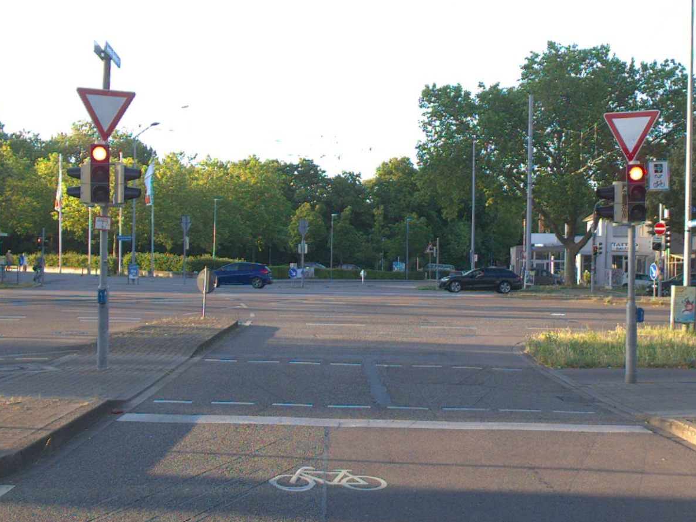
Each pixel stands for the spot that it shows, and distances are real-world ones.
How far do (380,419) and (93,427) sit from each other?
2946mm

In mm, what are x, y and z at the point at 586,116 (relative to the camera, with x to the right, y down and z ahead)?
(16032, -9211, 63502)

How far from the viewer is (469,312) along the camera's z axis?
1208 inches

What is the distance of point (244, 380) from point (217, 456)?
541 centimetres

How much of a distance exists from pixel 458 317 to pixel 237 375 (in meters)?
15.5

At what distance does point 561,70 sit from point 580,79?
4.92ft

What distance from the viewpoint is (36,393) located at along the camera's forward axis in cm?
1151

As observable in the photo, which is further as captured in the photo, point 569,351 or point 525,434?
point 569,351

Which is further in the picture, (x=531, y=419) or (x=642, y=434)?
(x=531, y=419)

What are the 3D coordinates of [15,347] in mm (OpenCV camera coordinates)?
(-6140, 1533, 17794)

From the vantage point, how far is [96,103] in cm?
1397

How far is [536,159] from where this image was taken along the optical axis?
214 ft

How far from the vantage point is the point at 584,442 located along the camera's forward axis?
9200 millimetres

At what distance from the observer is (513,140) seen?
64.8 metres

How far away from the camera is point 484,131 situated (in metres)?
64.2

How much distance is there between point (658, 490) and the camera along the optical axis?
700 cm

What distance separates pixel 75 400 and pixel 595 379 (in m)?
8.02

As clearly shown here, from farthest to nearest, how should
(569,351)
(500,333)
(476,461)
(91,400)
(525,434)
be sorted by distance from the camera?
(500,333), (569,351), (91,400), (525,434), (476,461)

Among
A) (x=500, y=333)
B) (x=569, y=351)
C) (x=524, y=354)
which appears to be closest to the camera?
(x=569, y=351)

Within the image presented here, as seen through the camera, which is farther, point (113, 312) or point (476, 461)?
point (113, 312)

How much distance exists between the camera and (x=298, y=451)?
8314mm

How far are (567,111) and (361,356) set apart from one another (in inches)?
1979

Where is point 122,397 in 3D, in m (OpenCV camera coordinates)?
(-2.71, 1.56, 11.51)
